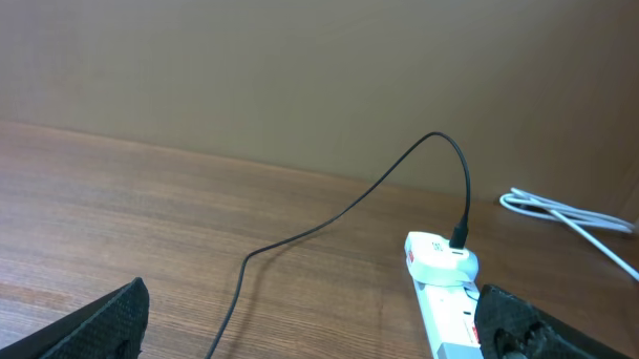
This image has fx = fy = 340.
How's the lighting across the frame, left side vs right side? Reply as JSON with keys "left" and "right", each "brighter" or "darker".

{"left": "brighter", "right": "darker"}

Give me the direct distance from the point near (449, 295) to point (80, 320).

Approx. 33.8cm.

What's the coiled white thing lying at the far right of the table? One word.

cable

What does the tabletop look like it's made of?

Wood or wood-look laminate

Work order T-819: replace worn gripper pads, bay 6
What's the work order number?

T-819

